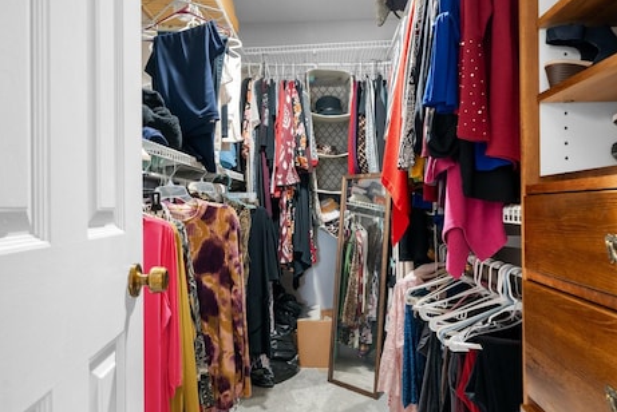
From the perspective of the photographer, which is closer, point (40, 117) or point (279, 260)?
point (40, 117)

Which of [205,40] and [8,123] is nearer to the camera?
[8,123]

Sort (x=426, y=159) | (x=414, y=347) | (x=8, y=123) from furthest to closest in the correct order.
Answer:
(x=414, y=347), (x=426, y=159), (x=8, y=123)

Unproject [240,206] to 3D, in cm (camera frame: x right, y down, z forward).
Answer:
(-41, 1, 222)

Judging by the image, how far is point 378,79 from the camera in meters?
2.66

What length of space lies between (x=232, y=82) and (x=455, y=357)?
176 centimetres

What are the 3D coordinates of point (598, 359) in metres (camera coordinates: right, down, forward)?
(0.42, 0.22, 0.50)

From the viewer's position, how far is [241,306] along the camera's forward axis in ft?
5.79

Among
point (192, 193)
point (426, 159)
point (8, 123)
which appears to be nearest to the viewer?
point (8, 123)

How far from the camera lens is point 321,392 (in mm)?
2222

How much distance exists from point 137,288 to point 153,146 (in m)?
0.73

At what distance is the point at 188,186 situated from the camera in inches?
72.4

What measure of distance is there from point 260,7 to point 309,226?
1723 mm

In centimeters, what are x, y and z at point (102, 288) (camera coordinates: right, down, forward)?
(-33, 13, 58)

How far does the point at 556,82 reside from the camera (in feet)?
2.28

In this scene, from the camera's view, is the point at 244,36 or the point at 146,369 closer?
the point at 146,369

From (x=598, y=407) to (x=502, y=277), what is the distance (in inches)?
26.9

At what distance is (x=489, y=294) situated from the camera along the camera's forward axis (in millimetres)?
1239

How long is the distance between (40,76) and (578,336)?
0.84m

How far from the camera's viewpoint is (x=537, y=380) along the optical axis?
2.17 feet

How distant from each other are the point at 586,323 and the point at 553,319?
8 cm

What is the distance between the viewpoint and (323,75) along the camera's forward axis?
9.40 ft

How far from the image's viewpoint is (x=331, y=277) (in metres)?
2.97
